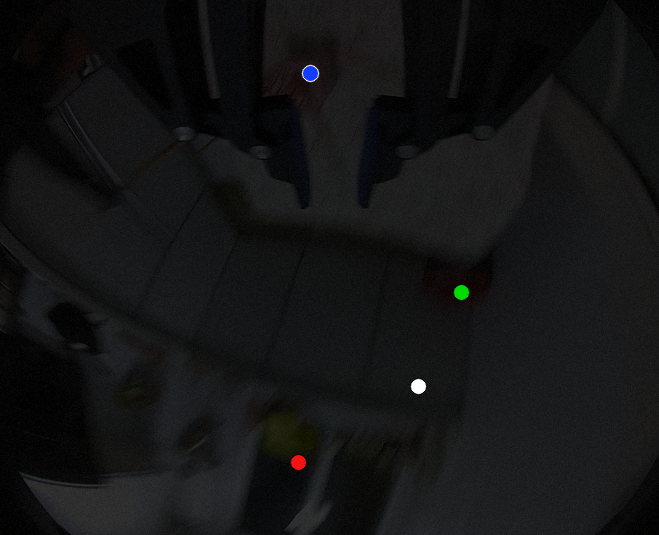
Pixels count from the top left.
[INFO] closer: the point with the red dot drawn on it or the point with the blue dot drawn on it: the point with the blue dot drawn on it
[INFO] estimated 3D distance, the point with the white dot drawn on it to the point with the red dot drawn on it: 106.5cm
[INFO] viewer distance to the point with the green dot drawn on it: 88.5cm
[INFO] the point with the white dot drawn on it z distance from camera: 82.2cm
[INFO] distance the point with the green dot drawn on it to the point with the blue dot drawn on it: 89.3cm
